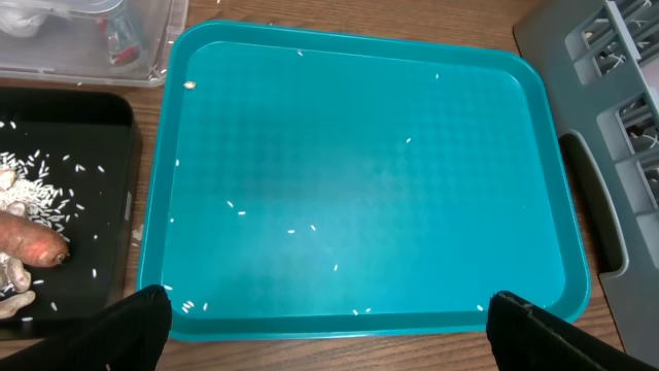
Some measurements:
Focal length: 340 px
Quick one: fingertip distance to the teal tray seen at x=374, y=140 in meters?
about 0.267 m

Do we move right or left to line up with the carrot seen at x=33, y=243?
left

Looking down the gripper's axis, how far ahead of the tips is the carrot seen at x=33, y=243 in meters?
about 0.128 m

